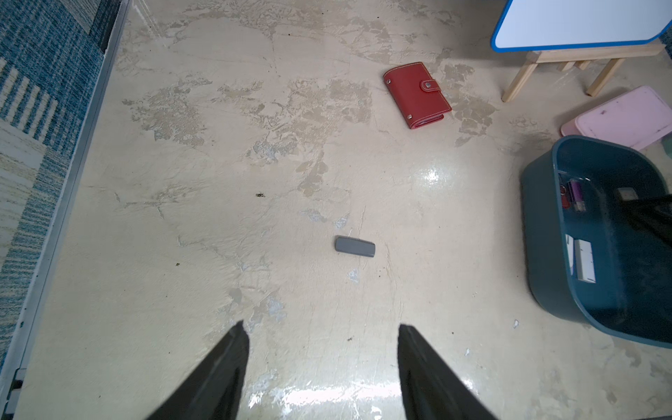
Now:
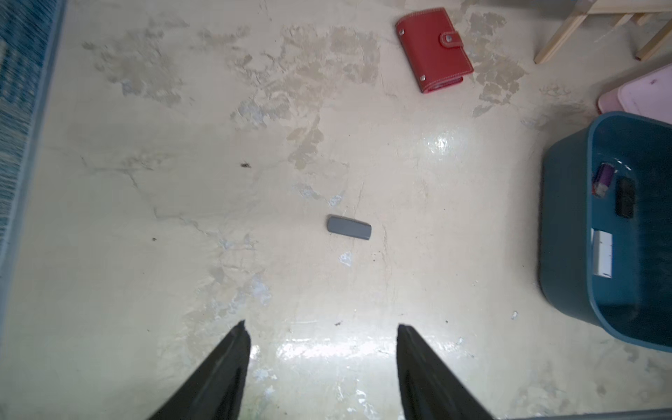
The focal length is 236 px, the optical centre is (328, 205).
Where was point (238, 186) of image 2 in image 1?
[253, 213]
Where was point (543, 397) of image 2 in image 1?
[556, 407]
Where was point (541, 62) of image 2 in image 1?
[508, 100]
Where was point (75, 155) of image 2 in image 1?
[110, 192]
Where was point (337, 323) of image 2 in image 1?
[349, 339]
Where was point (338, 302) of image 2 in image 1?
[349, 318]
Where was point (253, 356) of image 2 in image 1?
[270, 375]
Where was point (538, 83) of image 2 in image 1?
[508, 117]
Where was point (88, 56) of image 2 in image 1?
[126, 109]
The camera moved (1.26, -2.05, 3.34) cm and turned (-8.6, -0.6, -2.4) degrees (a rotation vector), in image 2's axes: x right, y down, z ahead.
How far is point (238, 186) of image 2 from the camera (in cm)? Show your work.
Match in image 1: (253, 213)
Lens distortion: small
Without the rotation = (253, 213) rotated by (8.6, 0.6, 2.4) degrees = (256, 174)
Disparity in x = 256 − 238 = 18 px
Pixels from centre = 256 − 328 = -72 px
Depth = (focal length × move right − pixels from centre × move ahead) ÷ disparity = (236 × 1.26 − (-72) × 3.34) ÷ 18 = (297.36 − (-240.48)) ÷ 18 = 537.84 ÷ 18 = 29.9 cm
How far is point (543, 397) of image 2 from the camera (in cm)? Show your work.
Match in image 1: (556, 407)
Lens distortion: small, but non-square pixels can throw off triangulation
Depth by eye ≈ 28.8 cm
